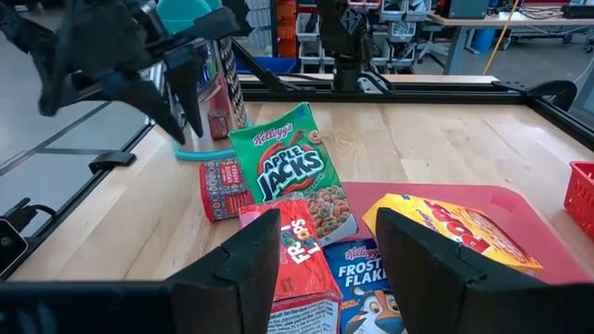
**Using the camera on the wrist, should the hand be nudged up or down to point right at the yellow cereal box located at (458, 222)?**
Down in the wrist-cam view.

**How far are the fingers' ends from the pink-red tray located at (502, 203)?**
About 10.0 inches.

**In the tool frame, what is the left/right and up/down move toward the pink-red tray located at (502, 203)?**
The in-plane displacement from the gripper axis to the pink-red tray located at (502, 203) amounts to 7.2 inches to the right and 3.0 inches down.

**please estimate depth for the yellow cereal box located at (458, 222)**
9.6 inches or so.

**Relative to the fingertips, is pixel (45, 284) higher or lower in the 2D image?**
In the 2D image, pixel (45, 284) appears lower than the fingertips.

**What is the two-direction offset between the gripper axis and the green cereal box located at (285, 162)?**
To center the green cereal box located at (285, 162) on the tool axis, the gripper moves 0.9 inches to the left and 1.1 inches down.

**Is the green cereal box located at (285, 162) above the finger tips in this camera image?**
Yes.

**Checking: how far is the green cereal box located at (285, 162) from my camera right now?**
The green cereal box located at (285, 162) sits about 9.9 inches away.

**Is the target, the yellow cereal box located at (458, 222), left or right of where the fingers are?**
Confirmed: right.

